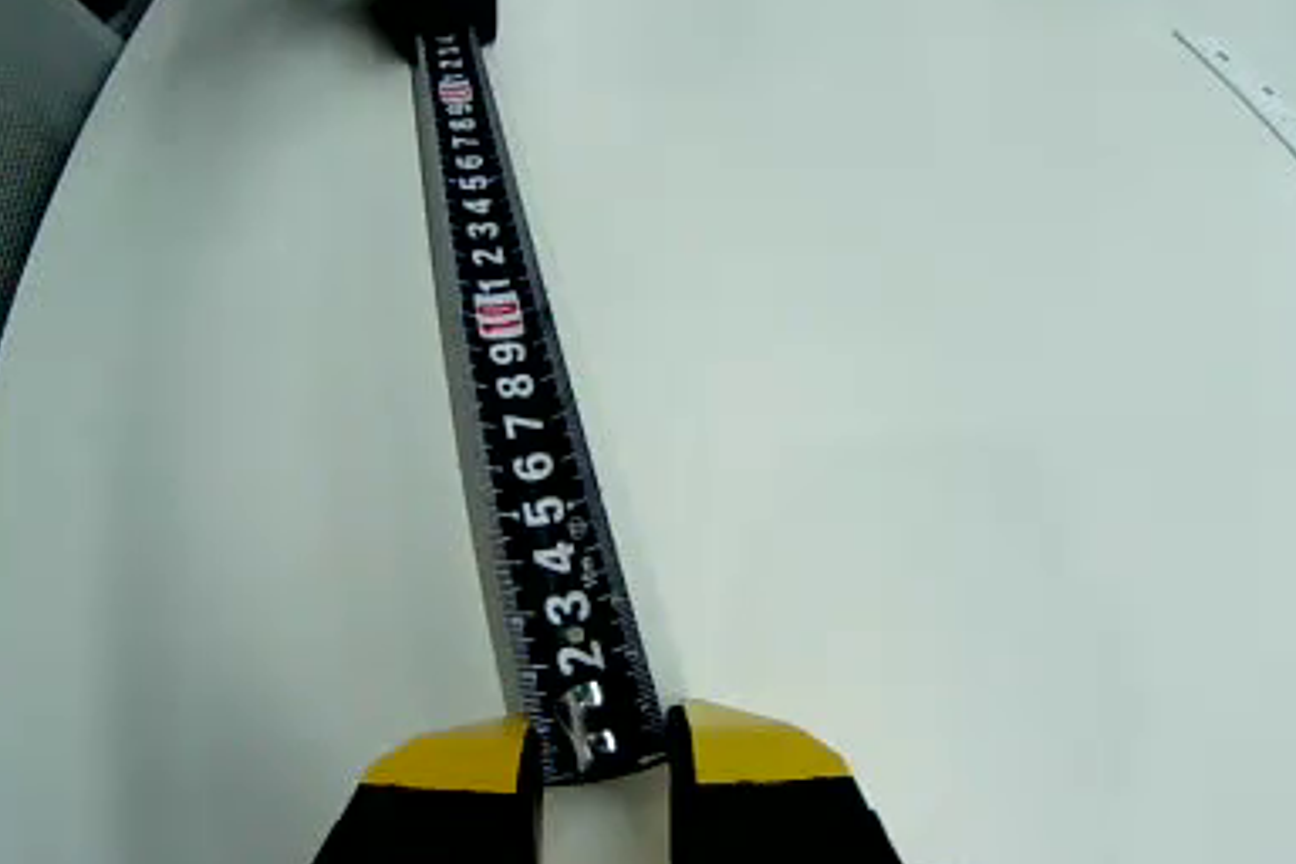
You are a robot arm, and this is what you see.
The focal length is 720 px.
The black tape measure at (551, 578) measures 26 mm across.
